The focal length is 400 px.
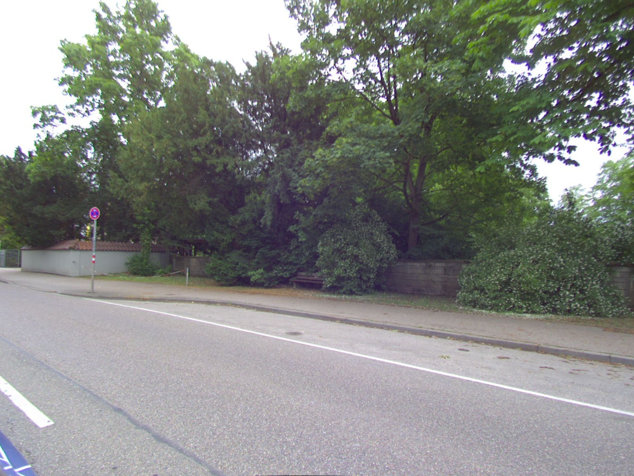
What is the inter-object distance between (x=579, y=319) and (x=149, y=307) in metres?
11.0

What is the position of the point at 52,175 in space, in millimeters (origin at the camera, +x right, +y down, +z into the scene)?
(-14134, -3240, 20671)

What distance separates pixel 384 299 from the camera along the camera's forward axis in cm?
1321

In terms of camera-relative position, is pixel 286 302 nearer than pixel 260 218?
Yes

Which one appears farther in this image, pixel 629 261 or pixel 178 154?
pixel 178 154

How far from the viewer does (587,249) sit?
10.7 meters

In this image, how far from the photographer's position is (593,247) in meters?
10.5

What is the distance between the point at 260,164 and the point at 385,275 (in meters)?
7.07

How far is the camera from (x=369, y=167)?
10.1 m

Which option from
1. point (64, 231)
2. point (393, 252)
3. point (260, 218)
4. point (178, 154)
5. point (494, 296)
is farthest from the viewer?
point (64, 231)

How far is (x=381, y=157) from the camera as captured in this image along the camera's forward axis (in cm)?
1019

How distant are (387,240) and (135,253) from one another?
17105mm

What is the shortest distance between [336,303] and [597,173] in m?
52.7

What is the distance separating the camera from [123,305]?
1132cm

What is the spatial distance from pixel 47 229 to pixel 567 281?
2533 cm

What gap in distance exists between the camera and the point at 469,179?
66.9ft

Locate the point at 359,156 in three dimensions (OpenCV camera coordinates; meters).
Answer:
(1.10, -2.04, 10.21)

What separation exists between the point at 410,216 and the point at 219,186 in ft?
26.6

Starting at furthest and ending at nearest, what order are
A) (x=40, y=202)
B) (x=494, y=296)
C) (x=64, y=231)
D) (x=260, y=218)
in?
(x=64, y=231), (x=40, y=202), (x=260, y=218), (x=494, y=296)

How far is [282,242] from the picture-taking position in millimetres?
16998

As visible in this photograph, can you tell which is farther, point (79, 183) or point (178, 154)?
point (79, 183)

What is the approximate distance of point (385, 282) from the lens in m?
15.9

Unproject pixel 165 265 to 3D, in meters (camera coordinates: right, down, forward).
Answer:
(-9.89, 1.76, 25.48)
